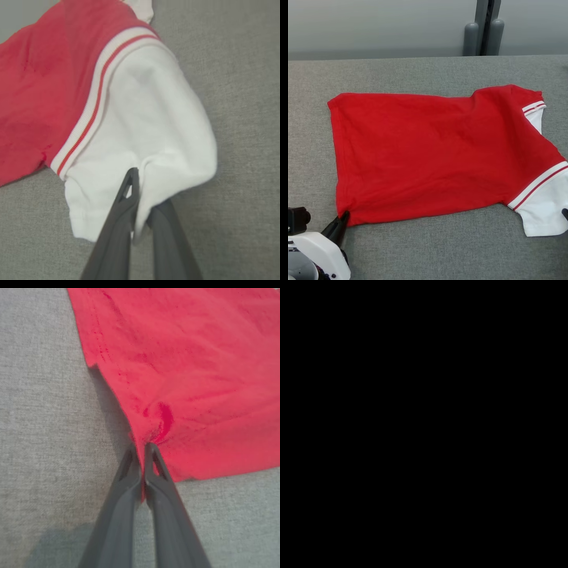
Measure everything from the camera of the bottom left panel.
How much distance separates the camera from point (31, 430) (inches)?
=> I'd say 4.5in.
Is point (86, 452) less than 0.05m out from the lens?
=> No.
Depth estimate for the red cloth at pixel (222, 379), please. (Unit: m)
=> 0.146m or so.
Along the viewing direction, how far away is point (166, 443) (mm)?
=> Maybe 123mm.
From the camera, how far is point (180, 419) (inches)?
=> The depth is 4.8in.
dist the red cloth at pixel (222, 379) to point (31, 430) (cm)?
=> ~12.7cm
